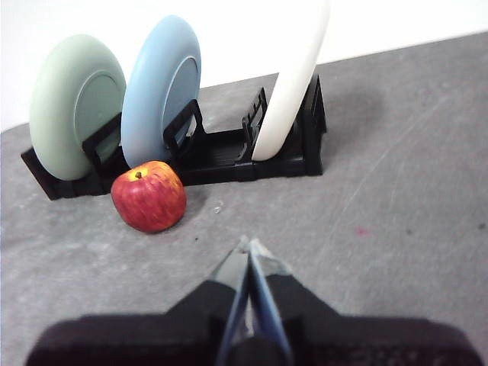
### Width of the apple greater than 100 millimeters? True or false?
False.

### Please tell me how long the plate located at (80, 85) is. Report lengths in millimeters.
172 millimeters.

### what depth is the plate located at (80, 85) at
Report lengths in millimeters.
413 millimeters.

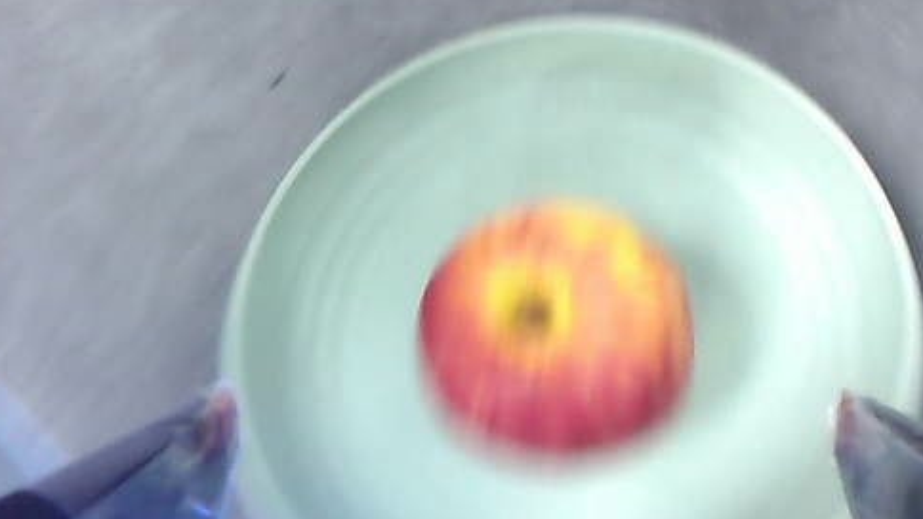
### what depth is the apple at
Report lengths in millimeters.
201 millimeters.

